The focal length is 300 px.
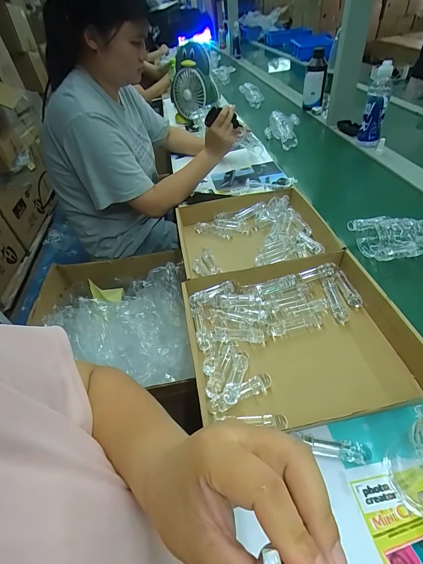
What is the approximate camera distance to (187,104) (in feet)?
4.603

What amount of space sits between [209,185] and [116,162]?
294 millimetres

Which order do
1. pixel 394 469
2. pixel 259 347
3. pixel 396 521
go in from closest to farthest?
pixel 396 521
pixel 394 469
pixel 259 347

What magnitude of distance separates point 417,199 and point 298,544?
45.66 inches

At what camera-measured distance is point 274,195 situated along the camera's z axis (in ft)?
2.477

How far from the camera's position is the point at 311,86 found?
4.343ft

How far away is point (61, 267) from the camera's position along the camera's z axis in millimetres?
876

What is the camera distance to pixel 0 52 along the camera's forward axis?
1844 millimetres

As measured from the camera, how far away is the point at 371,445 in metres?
0.374

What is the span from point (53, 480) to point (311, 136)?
5.100 ft

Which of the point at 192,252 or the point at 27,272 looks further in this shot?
the point at 27,272

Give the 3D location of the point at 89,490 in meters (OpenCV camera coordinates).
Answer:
(-0.085, 0.146, 0.209)

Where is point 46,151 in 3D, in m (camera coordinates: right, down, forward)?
(-0.438, -0.347, 0.794)

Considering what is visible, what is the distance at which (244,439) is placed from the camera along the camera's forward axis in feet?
0.522

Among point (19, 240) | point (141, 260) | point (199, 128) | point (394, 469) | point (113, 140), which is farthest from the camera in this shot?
point (19, 240)

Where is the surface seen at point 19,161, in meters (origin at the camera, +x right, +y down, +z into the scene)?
(-1.271, -0.801, 1.980)

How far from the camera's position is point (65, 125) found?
771 mm

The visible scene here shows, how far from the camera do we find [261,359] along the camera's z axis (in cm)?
48.5

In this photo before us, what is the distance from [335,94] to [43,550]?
59.08 inches

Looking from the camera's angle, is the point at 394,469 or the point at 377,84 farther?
the point at 377,84

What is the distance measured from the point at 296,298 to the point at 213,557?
1.414 feet

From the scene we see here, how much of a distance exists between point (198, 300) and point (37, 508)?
1.244 feet

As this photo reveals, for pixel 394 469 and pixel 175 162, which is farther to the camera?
pixel 175 162
